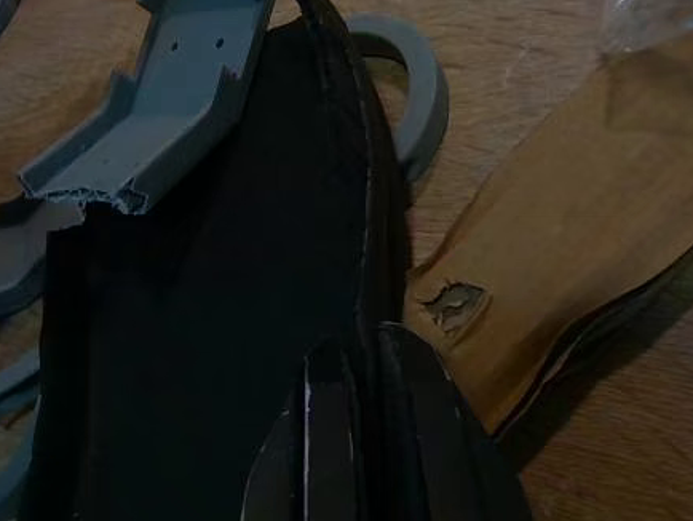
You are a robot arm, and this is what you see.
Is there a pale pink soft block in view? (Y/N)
N
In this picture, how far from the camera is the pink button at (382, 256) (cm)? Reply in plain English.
I don't see a pink button.
